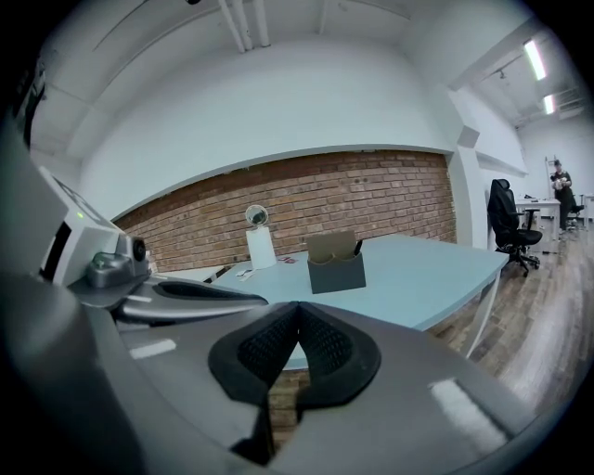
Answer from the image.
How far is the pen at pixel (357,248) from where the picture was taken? About 37.0 cm.
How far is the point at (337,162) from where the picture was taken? About 91.3 cm.
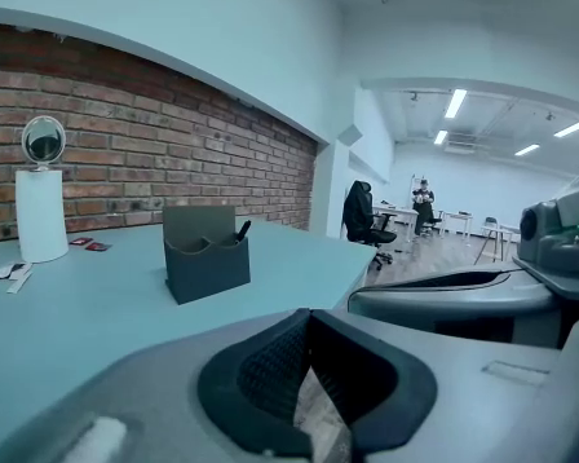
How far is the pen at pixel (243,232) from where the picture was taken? About 39.4 cm.
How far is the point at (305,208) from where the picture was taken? About 179.0 cm.
